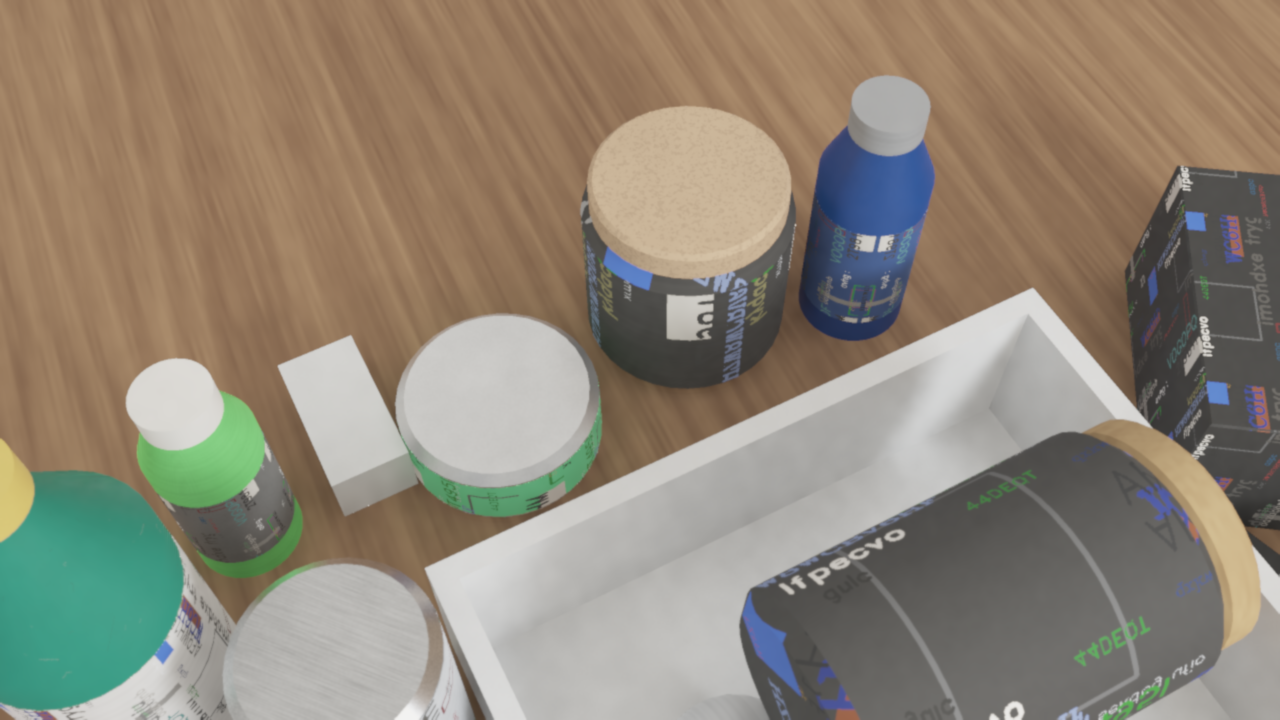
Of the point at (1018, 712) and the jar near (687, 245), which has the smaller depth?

The point at (1018, 712).

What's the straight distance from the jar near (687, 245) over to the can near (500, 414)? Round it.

4in.

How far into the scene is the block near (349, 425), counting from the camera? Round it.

21in.

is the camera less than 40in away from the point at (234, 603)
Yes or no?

Yes.

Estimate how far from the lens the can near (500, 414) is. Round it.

21in.

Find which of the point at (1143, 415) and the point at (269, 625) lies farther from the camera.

The point at (1143, 415).

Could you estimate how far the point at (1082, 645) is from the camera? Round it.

15in.

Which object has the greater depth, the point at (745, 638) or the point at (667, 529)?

The point at (667, 529).

